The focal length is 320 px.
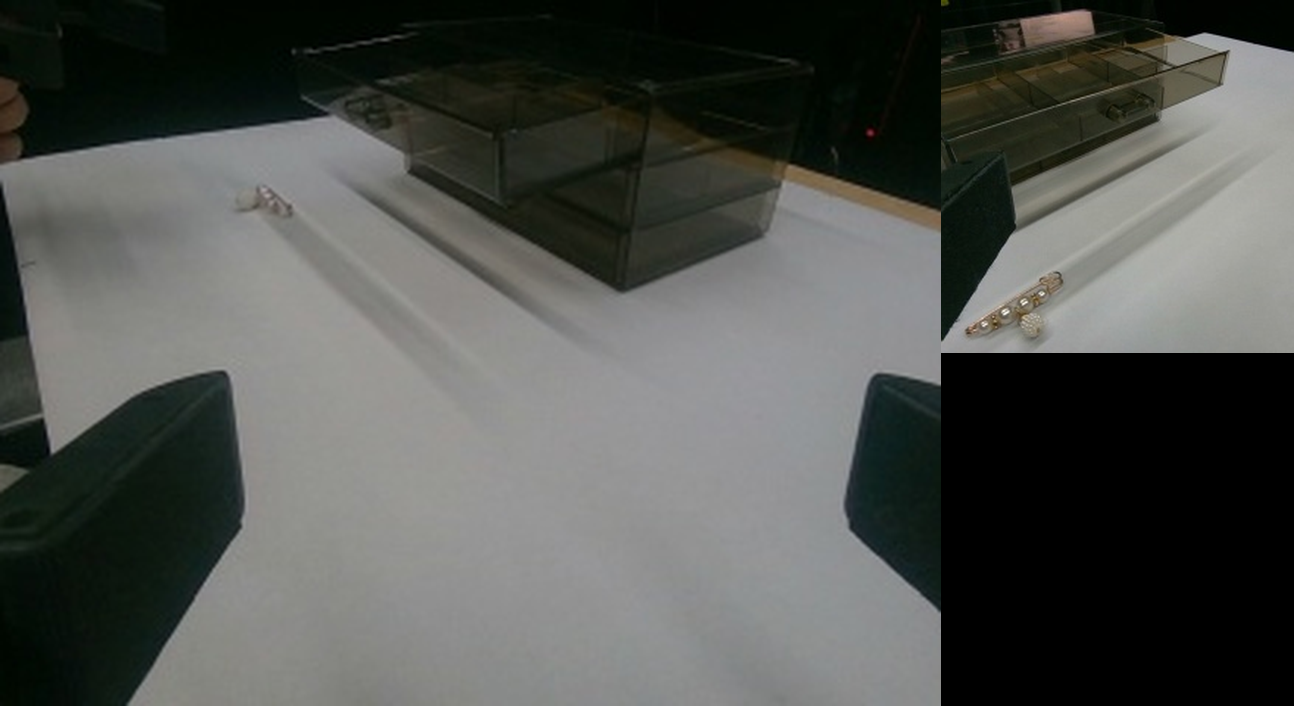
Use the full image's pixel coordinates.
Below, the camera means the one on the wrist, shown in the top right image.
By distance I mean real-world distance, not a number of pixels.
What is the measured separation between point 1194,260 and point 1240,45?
598 mm

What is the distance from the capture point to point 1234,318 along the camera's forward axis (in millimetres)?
170

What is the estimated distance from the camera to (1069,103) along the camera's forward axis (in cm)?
18.2

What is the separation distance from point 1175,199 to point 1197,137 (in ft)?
0.353

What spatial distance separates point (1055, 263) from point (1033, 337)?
50mm

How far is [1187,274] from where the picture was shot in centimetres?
19.6

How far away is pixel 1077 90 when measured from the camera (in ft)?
0.875

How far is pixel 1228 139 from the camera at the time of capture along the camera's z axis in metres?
0.329

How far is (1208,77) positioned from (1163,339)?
0.641 ft

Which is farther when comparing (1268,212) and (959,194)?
(1268,212)

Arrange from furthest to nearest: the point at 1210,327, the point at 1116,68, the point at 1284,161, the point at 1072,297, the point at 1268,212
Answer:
1. the point at 1284,161
2. the point at 1116,68
3. the point at 1268,212
4. the point at 1072,297
5. the point at 1210,327

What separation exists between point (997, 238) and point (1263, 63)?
58.1cm

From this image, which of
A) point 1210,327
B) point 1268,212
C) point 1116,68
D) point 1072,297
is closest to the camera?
point 1210,327

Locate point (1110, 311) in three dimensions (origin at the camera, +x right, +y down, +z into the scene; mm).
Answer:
(-3, 76, 179)

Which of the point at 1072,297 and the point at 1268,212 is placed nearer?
the point at 1072,297

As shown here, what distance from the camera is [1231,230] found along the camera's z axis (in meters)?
0.224

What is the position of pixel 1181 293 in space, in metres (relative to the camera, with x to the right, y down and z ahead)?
(0.038, 0.069, 0.186)

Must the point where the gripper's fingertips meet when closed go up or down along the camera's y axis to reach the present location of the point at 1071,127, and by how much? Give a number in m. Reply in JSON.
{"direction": "up", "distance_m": 0.036}

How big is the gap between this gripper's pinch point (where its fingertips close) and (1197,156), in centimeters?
20.5

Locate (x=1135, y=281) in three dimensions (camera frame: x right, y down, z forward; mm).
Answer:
(11, 64, 194)

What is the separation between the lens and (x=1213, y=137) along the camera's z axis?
1.097ft

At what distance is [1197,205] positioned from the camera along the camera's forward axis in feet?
0.812

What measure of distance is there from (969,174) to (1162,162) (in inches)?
9.32

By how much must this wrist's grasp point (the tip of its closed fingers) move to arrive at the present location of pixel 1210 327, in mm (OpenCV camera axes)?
(32, 75, 56)

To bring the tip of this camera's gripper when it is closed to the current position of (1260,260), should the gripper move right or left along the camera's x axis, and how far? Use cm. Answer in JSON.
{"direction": "right", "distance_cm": 7.5}

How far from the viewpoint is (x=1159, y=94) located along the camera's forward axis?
0.743ft

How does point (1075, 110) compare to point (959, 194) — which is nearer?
point (959, 194)
